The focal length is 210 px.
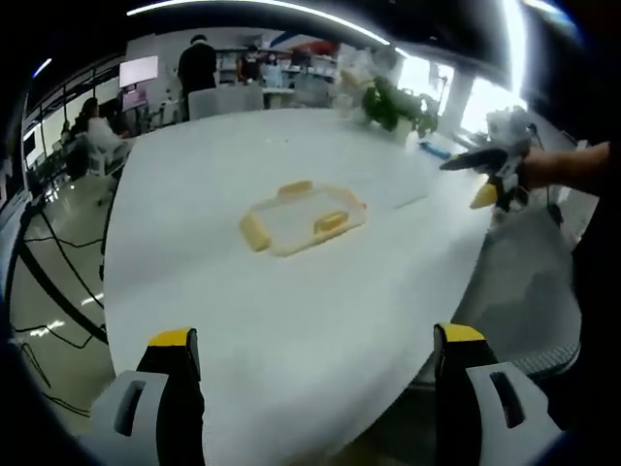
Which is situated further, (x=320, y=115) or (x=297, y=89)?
(x=297, y=89)

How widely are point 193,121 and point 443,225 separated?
1.114 metres

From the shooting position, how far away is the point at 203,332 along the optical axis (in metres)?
0.169

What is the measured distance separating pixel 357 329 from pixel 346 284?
5.9 centimetres

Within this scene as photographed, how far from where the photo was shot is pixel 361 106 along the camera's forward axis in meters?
0.846

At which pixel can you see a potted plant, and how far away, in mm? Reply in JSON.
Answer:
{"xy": [388, 102], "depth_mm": 725}

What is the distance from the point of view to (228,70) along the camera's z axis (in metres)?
2.904

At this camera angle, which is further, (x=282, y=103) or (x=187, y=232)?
(x=282, y=103)

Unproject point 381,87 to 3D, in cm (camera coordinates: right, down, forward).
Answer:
(28.7, -63.7, 70.3)

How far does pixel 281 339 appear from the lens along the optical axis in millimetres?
182

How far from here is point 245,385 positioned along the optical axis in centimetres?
14.0

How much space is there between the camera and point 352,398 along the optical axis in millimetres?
143

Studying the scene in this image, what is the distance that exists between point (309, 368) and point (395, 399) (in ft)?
0.309

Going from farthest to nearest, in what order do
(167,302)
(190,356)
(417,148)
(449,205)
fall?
1. (417,148)
2. (449,205)
3. (167,302)
4. (190,356)

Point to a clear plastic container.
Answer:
(301, 216)

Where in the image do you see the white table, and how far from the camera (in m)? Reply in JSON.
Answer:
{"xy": [243, 320], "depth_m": 0.189}

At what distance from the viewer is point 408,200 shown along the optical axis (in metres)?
0.420

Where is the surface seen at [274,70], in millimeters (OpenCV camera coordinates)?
(-865, -3327, 3163)

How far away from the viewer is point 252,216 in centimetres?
29.1

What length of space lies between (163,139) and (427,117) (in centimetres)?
115.7
